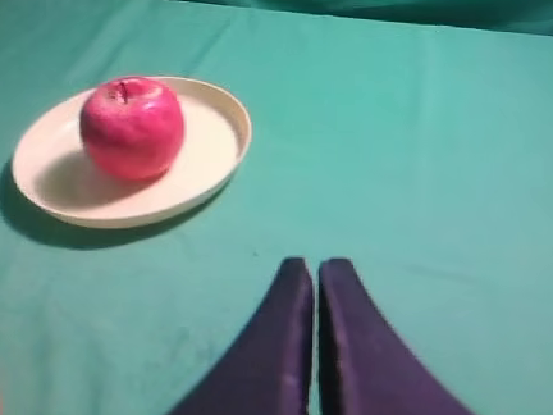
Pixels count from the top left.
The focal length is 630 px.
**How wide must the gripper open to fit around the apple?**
About 77 millimeters.

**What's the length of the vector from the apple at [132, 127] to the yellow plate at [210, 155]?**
About 83 millimeters.

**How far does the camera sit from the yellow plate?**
About 523 millimeters.

